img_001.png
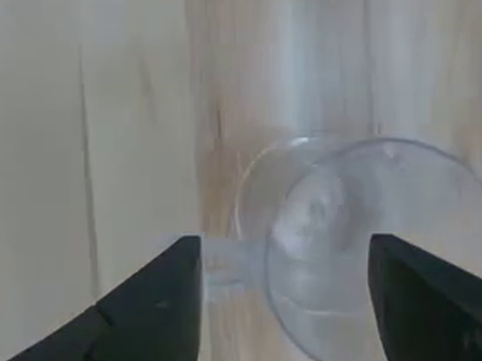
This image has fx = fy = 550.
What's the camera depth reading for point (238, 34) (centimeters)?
22.6 centimeters
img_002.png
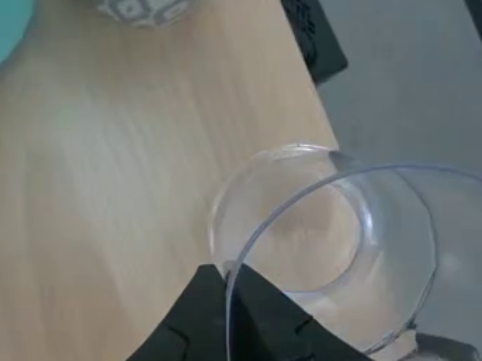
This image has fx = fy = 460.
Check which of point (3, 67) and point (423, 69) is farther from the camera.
point (423, 69)
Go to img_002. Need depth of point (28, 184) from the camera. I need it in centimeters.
16.3 centimeters
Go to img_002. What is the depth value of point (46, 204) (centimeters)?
16.5 centimeters
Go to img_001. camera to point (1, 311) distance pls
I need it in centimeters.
22.6 centimeters
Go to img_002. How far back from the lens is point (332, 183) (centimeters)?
20.8 centimeters
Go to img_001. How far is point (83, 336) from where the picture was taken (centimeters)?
6.6 centimeters
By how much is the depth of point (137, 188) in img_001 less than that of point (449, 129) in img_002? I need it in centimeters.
135.1 centimeters
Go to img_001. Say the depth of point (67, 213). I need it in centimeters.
22.5 centimeters
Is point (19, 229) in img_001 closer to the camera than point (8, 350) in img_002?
no
